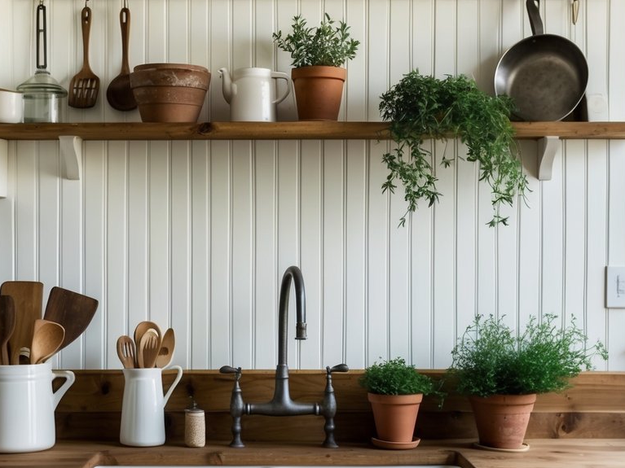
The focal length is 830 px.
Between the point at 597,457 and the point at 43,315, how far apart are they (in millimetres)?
1362

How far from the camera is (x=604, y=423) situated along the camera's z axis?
2120 millimetres

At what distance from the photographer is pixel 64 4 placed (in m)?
2.13

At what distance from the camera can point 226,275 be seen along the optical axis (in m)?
2.13

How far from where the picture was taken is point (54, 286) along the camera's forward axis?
2110 millimetres

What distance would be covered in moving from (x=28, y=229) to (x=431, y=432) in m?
1.15

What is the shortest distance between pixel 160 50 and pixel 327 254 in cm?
68

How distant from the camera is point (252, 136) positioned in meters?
1.99

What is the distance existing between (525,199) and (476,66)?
1.20 ft

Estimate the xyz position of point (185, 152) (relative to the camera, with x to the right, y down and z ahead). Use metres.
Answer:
(-0.33, -0.21, 2.13)

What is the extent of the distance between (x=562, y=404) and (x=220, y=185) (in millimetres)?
1032

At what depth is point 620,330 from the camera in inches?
85.8

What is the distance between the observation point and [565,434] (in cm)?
212

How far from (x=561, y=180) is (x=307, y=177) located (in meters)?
0.66

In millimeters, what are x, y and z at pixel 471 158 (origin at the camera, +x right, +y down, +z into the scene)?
(365, -174, 1946)

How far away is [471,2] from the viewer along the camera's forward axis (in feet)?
7.16

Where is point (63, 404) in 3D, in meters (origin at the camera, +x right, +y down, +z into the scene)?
(-0.63, 0.43, 2.06)

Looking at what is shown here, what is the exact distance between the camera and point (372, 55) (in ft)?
7.09
